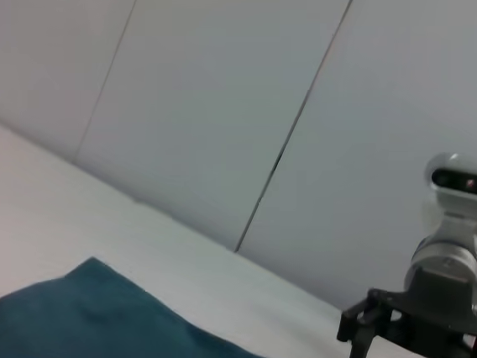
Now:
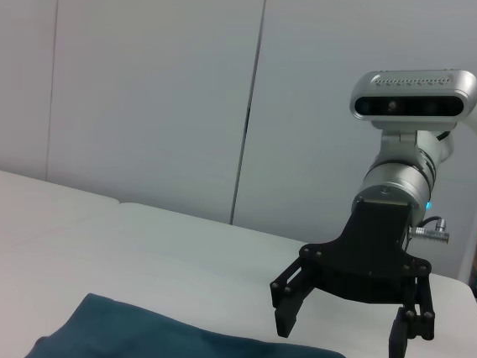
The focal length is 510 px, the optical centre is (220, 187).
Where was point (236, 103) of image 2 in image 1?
[272, 140]
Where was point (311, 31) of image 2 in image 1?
[361, 92]
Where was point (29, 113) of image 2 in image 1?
[78, 98]
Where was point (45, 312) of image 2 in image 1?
[44, 270]
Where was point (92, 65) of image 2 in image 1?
[149, 70]
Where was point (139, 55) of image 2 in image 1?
[195, 72]
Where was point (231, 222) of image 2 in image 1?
[237, 249]
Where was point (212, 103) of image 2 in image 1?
[250, 134]
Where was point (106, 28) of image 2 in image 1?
[172, 39]
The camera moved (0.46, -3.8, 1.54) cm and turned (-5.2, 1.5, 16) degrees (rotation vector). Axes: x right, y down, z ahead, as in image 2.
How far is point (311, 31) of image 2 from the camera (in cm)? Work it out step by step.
Match in image 1: (361, 92)
Lens distortion: small
Without the rotation = (361, 92) rotated by (5.2, -1.5, -16) degrees = (312, 10)
Parallax in y = 10 - 31 = -21 px
Pixels from centre = 10 - 187 = -177 px
Depth = (focal length * move down - pixels from centre * move ahead) / parallax = (510 * (-3.8) - (-177) * 1.54) / (-21) = (-1938 - (-272.58)) / (-21) = -1665.42 / (-21) = 79.3 cm
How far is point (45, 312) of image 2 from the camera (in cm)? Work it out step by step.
Match in image 1: (44, 270)
Lens distortion: small
Without the rotation = (44, 270) rotated by (5.2, -1.5, -16) degrees = (55, 271)
Parallax in y = 271 - 312 = -41 px
Pixels from centre = 271 - 187 = 84 px
Depth = (focal length * move down - pixels from centre * move ahead) / parallax = (510 * (-3.8) - 84 * 1.54) / (-41) = (-1938 - 129.36) / (-41) = -2067.36 / (-41) = 50.4 cm
